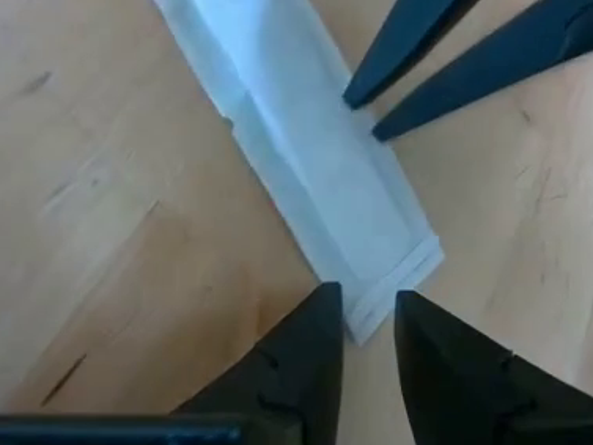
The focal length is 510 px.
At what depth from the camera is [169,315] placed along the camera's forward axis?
92mm

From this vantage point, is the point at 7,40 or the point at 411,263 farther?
the point at 411,263

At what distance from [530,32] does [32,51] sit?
0.273 ft

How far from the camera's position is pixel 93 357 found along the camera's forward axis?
0.279ft

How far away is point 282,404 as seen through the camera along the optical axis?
0.201 ft

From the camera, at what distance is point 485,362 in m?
0.071

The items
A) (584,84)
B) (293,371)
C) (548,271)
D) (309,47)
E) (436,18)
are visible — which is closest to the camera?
(293,371)

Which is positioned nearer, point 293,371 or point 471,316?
point 293,371

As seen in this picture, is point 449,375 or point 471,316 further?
point 471,316

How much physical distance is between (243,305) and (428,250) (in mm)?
52

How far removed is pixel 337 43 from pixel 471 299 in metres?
0.074

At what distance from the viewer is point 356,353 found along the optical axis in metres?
0.112

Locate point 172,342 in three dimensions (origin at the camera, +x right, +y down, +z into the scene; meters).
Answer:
(-0.022, 0.021, 0.092)

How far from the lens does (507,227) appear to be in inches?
5.68

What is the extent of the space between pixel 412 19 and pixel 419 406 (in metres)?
0.070

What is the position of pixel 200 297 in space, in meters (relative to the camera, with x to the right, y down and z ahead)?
(-0.018, 0.014, 0.095)

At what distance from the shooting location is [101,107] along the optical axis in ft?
0.292

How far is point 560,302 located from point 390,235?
2.83 inches

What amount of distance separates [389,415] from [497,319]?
4.5 cm

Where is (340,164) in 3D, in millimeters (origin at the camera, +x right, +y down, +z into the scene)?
(10, -13, 115)

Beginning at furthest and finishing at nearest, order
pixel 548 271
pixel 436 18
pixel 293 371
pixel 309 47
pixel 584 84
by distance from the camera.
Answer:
pixel 584 84 > pixel 548 271 > pixel 309 47 > pixel 436 18 > pixel 293 371

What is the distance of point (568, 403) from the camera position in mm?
60

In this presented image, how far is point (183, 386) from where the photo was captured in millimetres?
92
